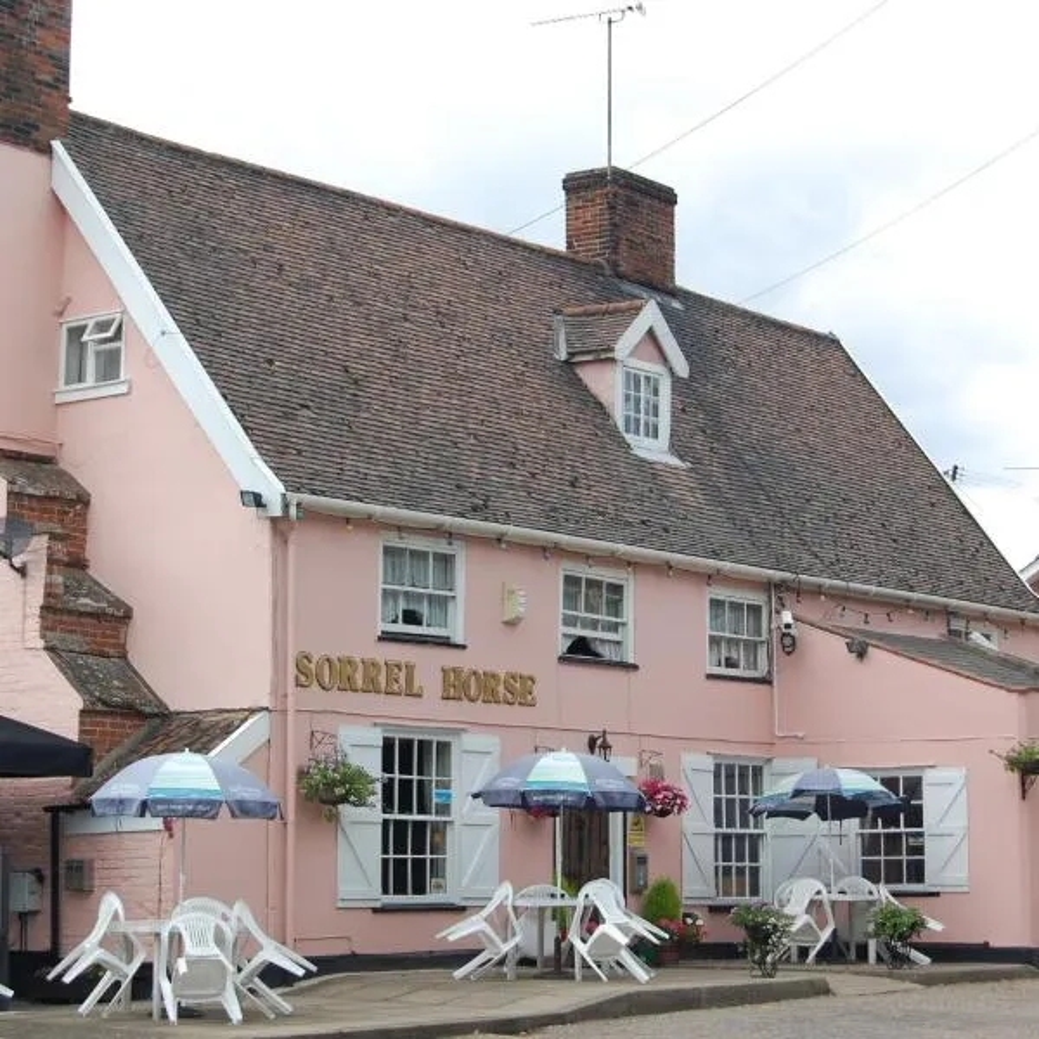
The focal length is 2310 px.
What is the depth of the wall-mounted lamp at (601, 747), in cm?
2448.4
